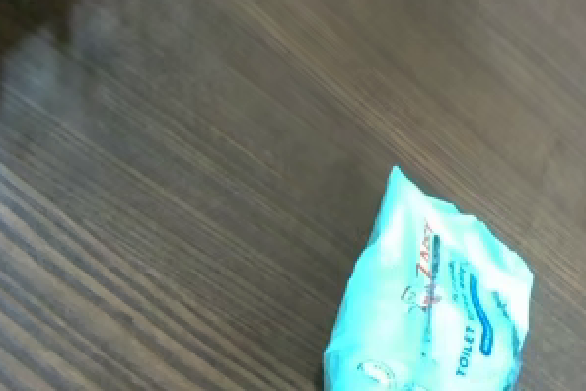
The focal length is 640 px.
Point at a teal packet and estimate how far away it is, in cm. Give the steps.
Location: (421, 358)
Edges: (339, 311), (518, 372)
Size in the image = sqrt((518 - 339)^2 + (372 - 311)^2) = 189 px
Real size: about 6.7 cm
Distance from the camera = focal length * real size / size in the image = 640 * 6.7 / 189 = 22.7 cm
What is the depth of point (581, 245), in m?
0.344
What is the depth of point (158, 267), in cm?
21.0
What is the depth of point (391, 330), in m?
0.214
